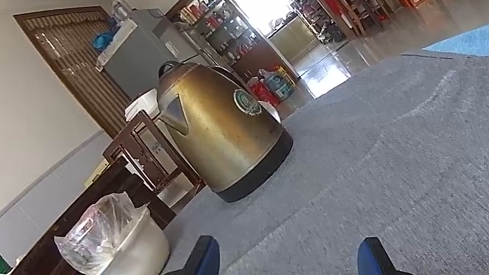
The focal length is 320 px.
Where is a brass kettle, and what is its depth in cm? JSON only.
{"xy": [226, 133], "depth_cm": 45.4}
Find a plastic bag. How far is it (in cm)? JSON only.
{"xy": [98, 233], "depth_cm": 43.5}
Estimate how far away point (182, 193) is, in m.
1.61
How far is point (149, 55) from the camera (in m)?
2.66
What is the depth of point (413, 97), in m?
0.33
